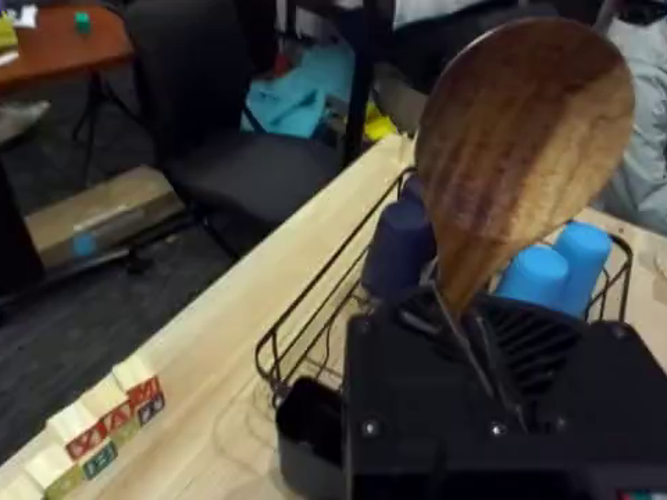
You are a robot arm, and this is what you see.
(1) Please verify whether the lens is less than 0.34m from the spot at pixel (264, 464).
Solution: No
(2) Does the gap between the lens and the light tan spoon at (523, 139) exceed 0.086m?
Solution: Yes
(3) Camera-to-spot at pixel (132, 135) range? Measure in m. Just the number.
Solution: 2.49
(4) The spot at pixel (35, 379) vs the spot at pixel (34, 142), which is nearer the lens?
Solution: spot at pixel (35, 379)
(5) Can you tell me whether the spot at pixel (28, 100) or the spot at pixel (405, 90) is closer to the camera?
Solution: spot at pixel (405, 90)
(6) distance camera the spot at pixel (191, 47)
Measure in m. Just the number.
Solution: 1.41
